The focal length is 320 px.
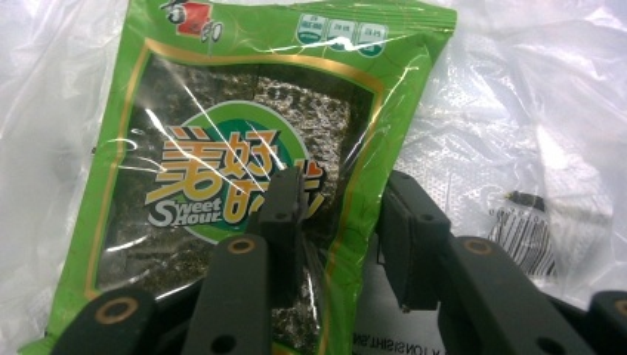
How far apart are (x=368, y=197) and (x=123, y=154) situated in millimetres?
84

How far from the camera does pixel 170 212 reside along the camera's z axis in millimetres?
107

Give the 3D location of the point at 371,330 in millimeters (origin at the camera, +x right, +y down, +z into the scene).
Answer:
(20, 52, 108)

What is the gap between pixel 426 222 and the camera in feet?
0.230

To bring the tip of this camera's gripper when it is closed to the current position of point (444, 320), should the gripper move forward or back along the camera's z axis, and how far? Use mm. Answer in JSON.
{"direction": "back", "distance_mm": 42}

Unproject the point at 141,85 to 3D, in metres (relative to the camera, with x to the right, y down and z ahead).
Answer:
(-0.059, -0.032, 0.110)

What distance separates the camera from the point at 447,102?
0.117 meters

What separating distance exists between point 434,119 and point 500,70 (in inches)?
1.06

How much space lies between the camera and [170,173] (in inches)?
4.24

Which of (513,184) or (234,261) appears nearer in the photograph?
(234,261)

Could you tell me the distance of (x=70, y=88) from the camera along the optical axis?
13.3 centimetres

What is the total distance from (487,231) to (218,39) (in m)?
0.112

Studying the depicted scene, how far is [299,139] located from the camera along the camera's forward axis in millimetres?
104

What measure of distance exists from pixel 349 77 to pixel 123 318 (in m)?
0.086

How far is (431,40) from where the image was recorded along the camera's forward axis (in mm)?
100

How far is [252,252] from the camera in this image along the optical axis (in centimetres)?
6.7

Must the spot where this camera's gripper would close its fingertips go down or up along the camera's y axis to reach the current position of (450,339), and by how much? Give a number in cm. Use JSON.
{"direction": "down", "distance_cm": 2.8}

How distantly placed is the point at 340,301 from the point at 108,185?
86 mm

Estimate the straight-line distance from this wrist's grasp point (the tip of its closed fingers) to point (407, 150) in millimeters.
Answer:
31

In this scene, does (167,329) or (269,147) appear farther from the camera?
(269,147)

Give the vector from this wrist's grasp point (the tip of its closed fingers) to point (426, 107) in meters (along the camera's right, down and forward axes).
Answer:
(0.033, -0.032, 0.006)

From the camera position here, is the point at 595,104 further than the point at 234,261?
Yes

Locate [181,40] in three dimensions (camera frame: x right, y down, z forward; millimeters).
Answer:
(-45, -46, 109)

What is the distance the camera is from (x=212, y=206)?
10.7 cm
